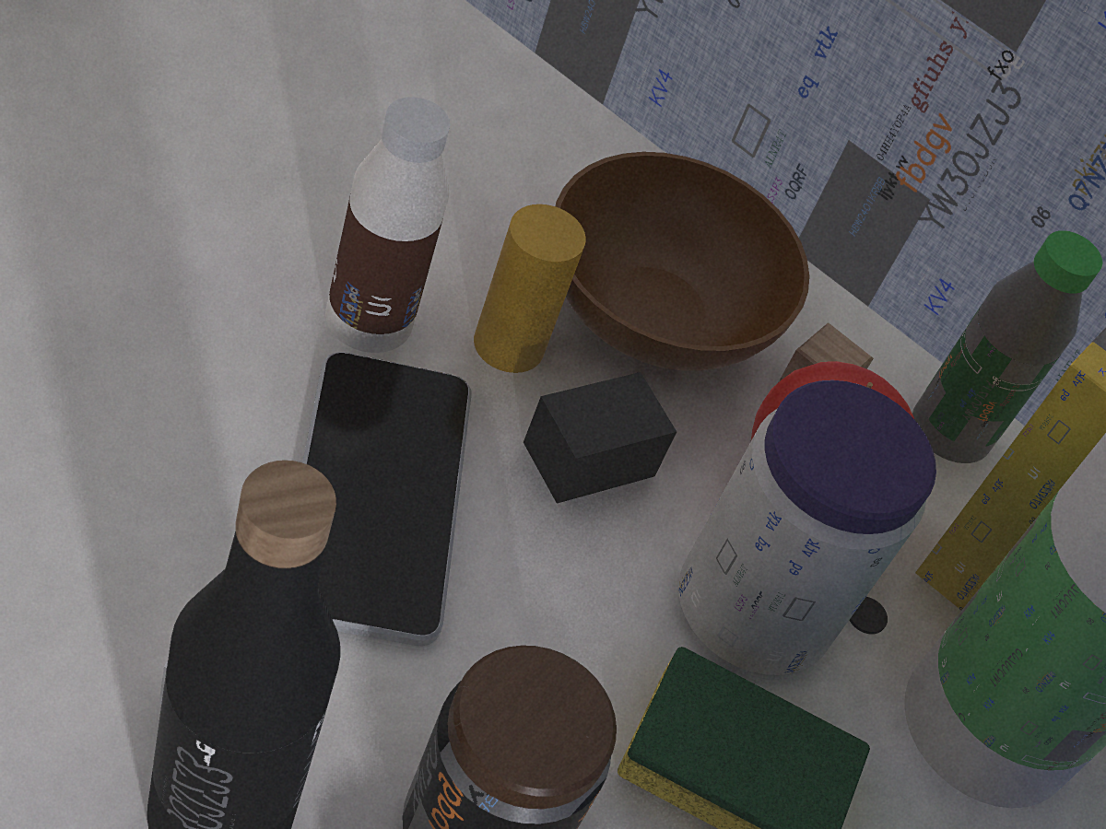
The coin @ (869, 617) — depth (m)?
0.862 m.
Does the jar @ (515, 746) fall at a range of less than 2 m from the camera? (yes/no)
Yes.
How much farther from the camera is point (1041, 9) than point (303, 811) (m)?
0.405 m.
